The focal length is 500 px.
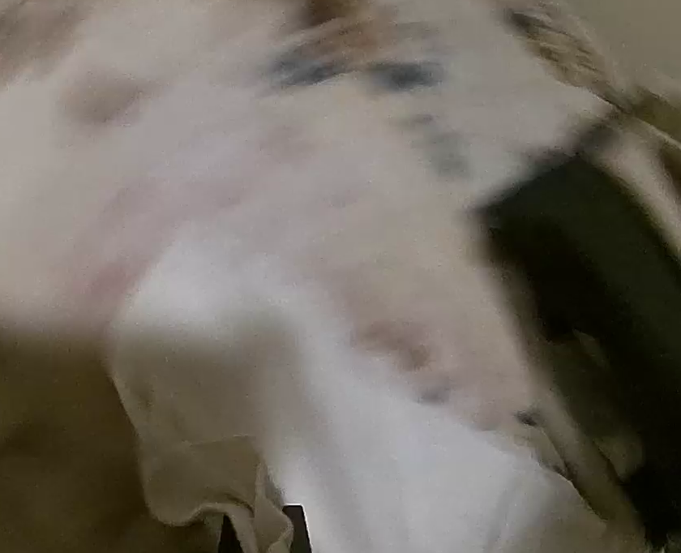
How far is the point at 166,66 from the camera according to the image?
18.2 centimetres

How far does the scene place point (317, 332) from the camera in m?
0.17

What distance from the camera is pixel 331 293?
0.18 meters

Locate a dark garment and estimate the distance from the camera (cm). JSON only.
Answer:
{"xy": [620, 342], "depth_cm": 24.9}

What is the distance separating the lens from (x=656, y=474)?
0.849 ft

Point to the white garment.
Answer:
[255, 480]

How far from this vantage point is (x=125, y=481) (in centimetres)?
12.7

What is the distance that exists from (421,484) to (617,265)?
0.16 metres

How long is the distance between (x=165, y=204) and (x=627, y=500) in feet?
1.04

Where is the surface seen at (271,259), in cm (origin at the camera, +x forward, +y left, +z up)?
(16.7, 2.3, 0.6)

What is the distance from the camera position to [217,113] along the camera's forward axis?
18.7 centimetres

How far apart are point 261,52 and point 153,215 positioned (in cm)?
11.4

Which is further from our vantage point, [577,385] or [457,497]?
[577,385]

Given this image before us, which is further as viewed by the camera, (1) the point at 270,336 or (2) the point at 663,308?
(2) the point at 663,308

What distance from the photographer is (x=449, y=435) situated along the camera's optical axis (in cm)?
19.2

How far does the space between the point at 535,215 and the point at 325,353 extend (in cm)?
16.1

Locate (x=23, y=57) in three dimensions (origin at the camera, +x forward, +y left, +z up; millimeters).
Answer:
(146, 110, 90)

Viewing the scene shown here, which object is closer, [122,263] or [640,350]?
[122,263]

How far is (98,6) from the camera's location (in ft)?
0.57
